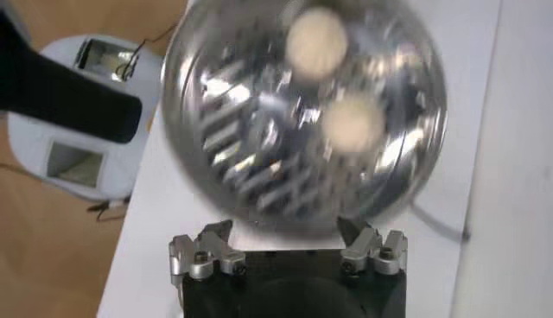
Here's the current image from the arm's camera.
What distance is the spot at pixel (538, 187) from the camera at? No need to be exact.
It's about 52 centimetres away.
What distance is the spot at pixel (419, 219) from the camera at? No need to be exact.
It's about 51 centimetres away.
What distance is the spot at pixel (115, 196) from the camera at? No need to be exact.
It's about 99 centimetres away.
